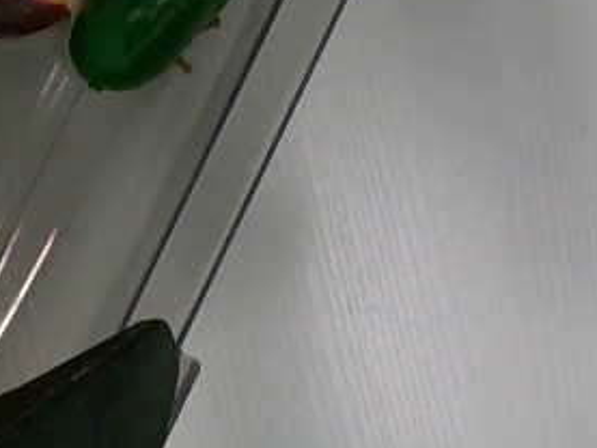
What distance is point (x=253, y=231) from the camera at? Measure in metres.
0.314 metres

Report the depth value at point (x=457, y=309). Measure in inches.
12.9 inches

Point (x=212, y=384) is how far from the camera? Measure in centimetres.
31.7 centimetres

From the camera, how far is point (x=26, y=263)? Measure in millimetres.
304 millimetres

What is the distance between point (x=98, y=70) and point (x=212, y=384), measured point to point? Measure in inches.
4.8 inches

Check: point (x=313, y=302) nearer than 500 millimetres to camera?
yes

